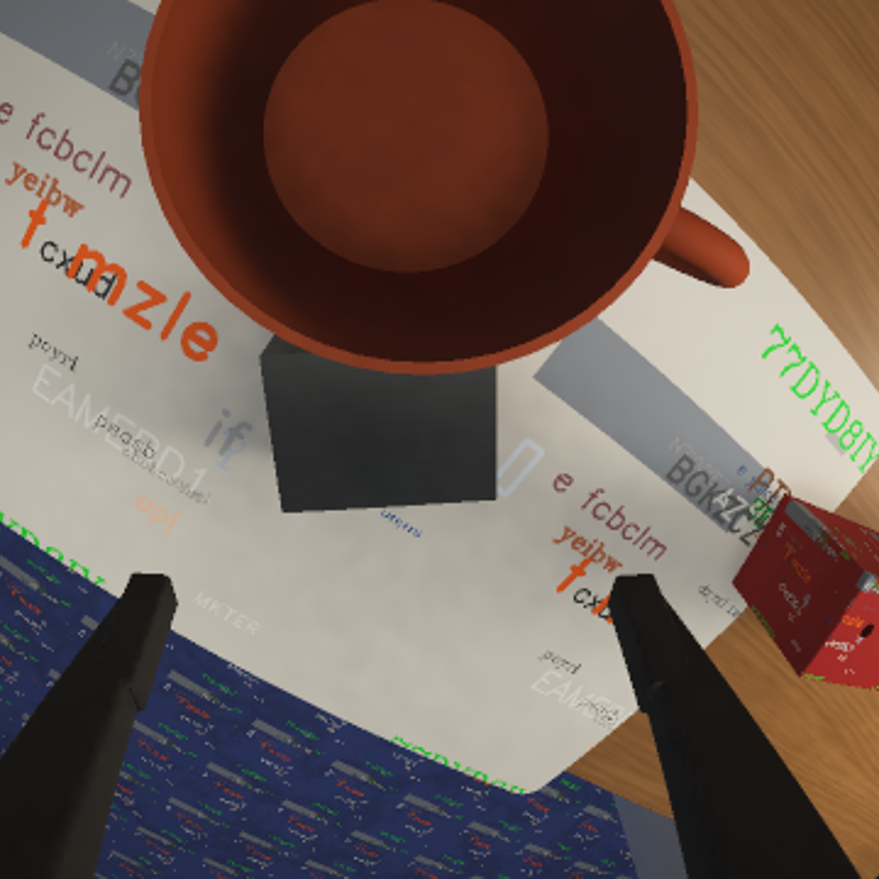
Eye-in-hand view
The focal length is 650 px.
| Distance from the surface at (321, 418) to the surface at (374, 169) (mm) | 75 |
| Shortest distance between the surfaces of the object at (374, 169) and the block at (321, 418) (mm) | 11 |
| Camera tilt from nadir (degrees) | 23 |
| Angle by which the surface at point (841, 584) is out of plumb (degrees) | 0 |
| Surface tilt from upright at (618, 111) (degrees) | 2 |
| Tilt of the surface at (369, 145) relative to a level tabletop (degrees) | 0 |
